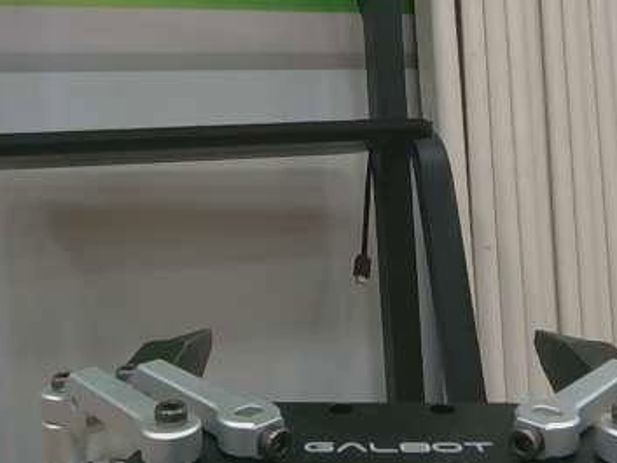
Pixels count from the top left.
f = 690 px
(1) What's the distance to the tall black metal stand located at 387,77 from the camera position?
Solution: Roughly 878 millimeters from the viewpoint.
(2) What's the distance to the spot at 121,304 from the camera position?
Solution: Roughly 937 millimeters from the viewpoint.
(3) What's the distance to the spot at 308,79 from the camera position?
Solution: Roughly 997 millimeters from the viewpoint.
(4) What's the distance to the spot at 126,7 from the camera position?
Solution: Roughly 915 millimeters from the viewpoint.
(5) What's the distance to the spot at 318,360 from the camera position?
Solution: Roughly 1024 millimeters from the viewpoint.
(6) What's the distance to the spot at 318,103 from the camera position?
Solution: Roughly 1005 millimeters from the viewpoint.
